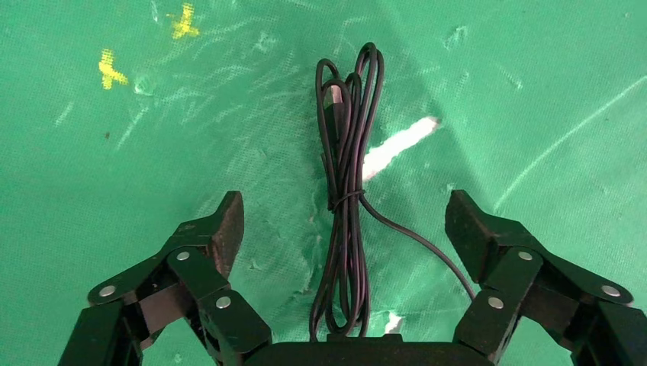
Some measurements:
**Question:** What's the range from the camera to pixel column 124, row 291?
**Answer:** ~9.0 cm

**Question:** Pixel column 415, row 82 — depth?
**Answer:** ~15.7 cm

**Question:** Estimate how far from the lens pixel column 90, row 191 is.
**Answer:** ~14.8 cm

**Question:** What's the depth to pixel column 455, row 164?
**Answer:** ~16.0 cm

